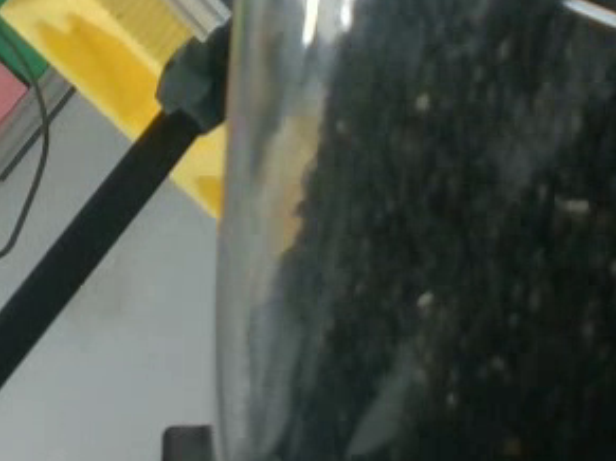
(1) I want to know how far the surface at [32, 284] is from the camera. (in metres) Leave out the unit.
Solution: 0.55
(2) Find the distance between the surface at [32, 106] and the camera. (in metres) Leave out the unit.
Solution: 2.30
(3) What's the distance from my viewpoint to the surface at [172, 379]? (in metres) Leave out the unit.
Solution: 1.38
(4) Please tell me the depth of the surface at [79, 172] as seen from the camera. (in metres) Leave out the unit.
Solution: 2.01
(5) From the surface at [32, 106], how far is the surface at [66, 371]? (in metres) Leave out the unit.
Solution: 0.88
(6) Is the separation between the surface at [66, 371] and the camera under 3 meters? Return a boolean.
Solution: true
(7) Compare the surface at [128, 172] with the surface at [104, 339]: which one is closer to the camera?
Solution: surface at [128, 172]
